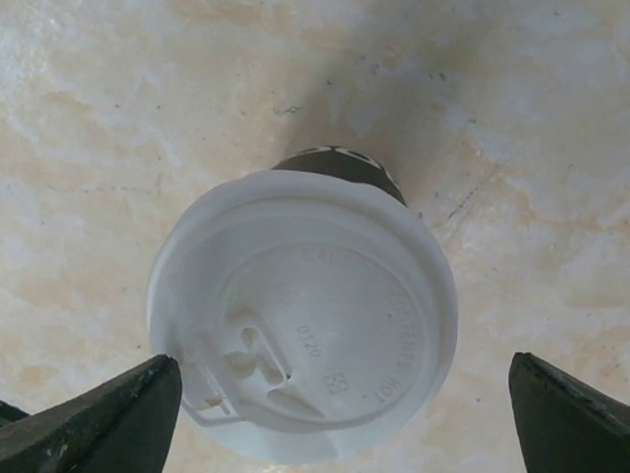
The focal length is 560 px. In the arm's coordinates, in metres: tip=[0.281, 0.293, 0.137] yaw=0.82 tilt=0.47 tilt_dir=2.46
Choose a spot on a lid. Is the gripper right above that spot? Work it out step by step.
Lid: pixel (304, 292)
Spot straight below the gripper: (344, 363)
Gap right in the image ≈ -0.011 m
Gap up in the image ≈ 0.020 m
Image right, in the arm's axes = (cos(yaw), sin(yaw)) = (cos(0.82), sin(0.82)) = (0.682, 0.731)
Image up, in the arm's axes = (-sin(yaw), cos(yaw)) = (-0.731, 0.682)
Move = gap right * image right + gap up * image up = -0.011 * (0.682, 0.731) + 0.020 * (-0.731, 0.682) = (-0.022, 0.006) m
Target = tip + move = (0.281, 0.293) + (-0.022, 0.006) = (0.259, 0.299) m
Length of the move = sqrt((-0.022)^2 + 0.006^2) = 0.023 m
Lined up (within 0.02 m)? 0.023 >= 0.02, so no
